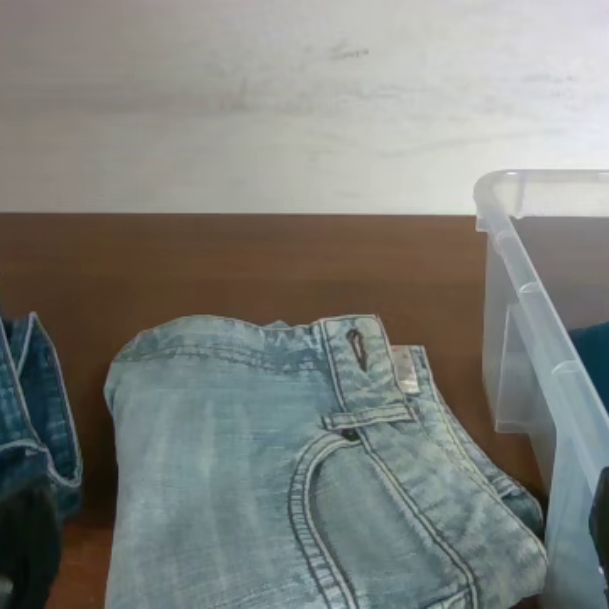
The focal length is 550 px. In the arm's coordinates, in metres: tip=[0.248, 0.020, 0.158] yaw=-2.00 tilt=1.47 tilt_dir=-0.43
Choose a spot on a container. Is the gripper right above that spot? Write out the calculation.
Container: pixel (582, 269)
Where the gripper would land: below the picture
Offset right in the picture ≈ 0.166 m
Offset up in the picture ≈ 0.257 m
Picture right, in the arm's axes = (cos(yaw), sin(yaw)) = (cos(-2.00), sin(-2.00)) = (-0.416, -0.909)
Picture up, in the arm's axes = (-sin(yaw), cos(yaw)) = (0.909, -0.416)
Move = offset right × picture right + offset up × picture up = 0.166 × (-0.416, -0.909) + 0.257 × (0.909, -0.416) = (0.165, -0.258) m
New position = tip + move = (0.248, 0.020) + (0.165, -0.258) = (0.413, -0.238) m
Distance to move = √(0.165² + (-0.258)²) = 0.306 m
Lined up (within 0.02 m)? 0.306 ≥ 0.02, so no
